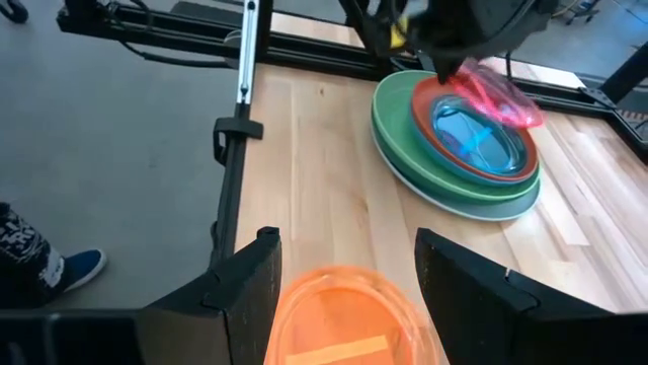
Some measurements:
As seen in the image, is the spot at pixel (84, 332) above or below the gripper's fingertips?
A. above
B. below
B
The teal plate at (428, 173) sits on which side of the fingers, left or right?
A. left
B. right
B
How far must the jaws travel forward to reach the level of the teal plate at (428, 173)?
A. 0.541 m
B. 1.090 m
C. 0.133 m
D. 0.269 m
D
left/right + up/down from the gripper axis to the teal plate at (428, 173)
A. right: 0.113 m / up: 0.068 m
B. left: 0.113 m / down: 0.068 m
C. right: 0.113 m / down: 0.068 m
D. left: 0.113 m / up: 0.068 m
C
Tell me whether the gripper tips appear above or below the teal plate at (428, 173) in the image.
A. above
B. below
B
